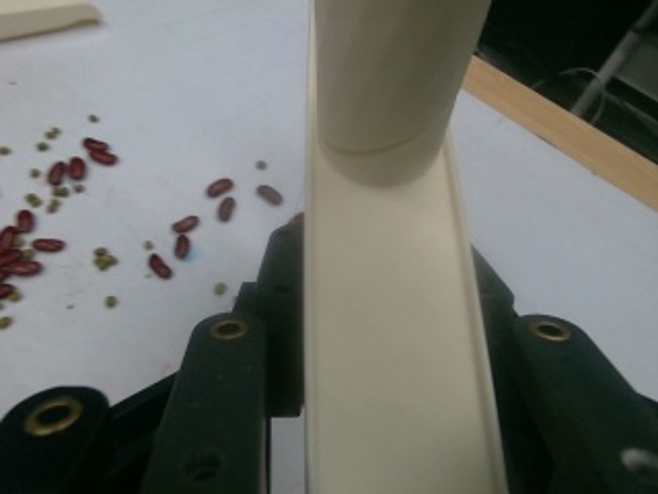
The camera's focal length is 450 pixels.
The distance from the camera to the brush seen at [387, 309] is 78 mm.
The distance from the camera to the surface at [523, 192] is 307 mm.
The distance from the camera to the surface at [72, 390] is 65 mm.
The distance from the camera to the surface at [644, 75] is 1325 mm.
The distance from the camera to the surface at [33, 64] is 299 mm.
